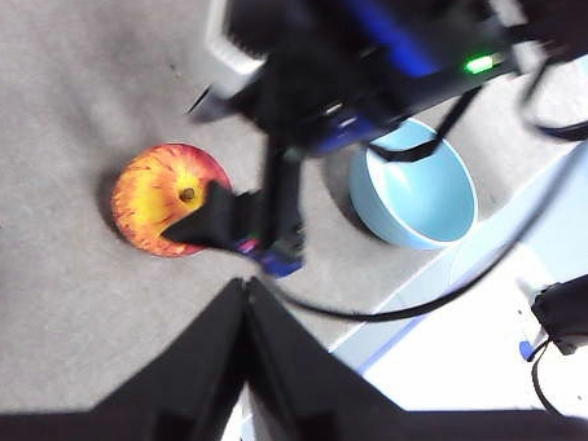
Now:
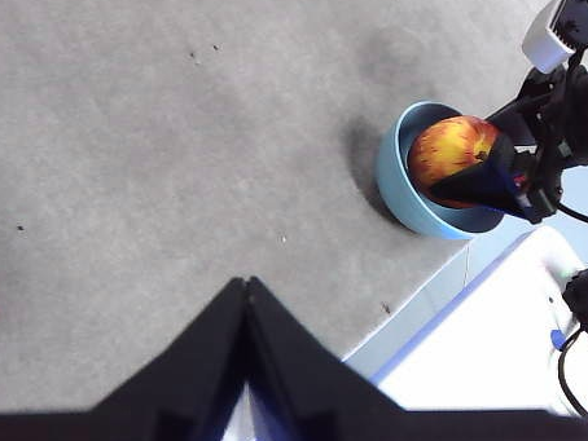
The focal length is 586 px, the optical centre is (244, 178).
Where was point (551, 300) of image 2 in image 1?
[519, 312]
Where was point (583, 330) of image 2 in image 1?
[551, 341]
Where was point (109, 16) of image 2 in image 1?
[92, 28]
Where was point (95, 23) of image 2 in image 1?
[78, 35]
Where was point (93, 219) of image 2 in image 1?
[70, 220]
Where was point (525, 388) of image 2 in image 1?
[493, 397]
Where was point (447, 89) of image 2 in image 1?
hidden
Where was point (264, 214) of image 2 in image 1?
hidden
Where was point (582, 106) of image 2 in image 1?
moved
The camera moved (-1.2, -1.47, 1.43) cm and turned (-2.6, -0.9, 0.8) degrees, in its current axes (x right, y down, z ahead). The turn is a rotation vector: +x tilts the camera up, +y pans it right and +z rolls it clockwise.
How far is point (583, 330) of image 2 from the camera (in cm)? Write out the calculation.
In image 1: (551, 341)
Lens distortion: small
Corrected for the turn = (551, 341) rotated by (2.6, 0.9, -0.8) degrees = (561, 310)
Shift in x = 561 - 583 = -22 px
Pixels from centre = 561 - 244 = 317 px
Depth = (focal length * move right - pixels from centre * move ahead) / shift = (586 * (-1.2) - 317 * 1.43) / (-22) = (-703.2 - 453.31) / (-22) = -1156.51 / (-22) = 52.6 cm
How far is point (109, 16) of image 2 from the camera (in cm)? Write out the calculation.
In image 1: (92, 28)
Lens distortion: small
Corrected for the turn = (92, 28) rotated by (2.6, 0.9, -0.8) degrees = (98, 2)
Shift in y = 2 - 16 = -14 px
Pixels from centre = 2 - 178 = -176 px
Depth = (focal length * move down - pixels from centre * move ahead) / shift = (586 * (-1.47) - (-176) * 1.43) / (-14) = (-861.42 - (-251.68)) / (-14) = -609.74 / (-14) = 43.6 cm
